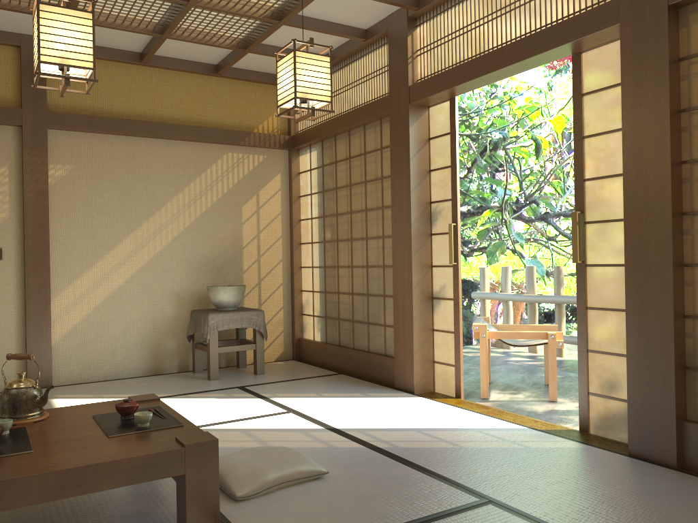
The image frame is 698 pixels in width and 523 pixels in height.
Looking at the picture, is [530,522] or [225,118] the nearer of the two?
[530,522]

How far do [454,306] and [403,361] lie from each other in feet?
2.05

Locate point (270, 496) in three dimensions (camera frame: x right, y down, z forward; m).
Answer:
(-0.34, 1.03, 2.64)

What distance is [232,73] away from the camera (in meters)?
6.05

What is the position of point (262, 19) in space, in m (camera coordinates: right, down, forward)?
(-0.66, -1.87, 4.66)

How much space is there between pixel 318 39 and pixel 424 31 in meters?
1.13

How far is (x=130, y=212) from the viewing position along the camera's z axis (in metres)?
5.59

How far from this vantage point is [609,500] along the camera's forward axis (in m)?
2.52

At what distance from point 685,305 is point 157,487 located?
8.70ft

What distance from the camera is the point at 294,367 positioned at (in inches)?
232

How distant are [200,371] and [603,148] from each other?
4.00 meters

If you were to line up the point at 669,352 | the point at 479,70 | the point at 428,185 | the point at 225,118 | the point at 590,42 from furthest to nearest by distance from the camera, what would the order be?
the point at 225,118, the point at 428,185, the point at 479,70, the point at 590,42, the point at 669,352

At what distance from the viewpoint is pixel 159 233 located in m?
5.72

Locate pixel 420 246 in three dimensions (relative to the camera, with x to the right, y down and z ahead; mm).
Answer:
(557, -113, 4681)

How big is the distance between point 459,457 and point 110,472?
1.75m

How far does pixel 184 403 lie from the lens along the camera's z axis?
14.6 feet

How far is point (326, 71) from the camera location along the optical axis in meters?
3.17

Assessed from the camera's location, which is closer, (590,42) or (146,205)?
(590,42)

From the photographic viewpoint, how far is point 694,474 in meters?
2.80

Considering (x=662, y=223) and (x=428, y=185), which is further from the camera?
(x=428, y=185)

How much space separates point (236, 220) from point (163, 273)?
2.97 ft

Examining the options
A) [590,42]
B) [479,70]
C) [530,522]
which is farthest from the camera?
[479,70]

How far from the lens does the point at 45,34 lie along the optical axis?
8.14 ft
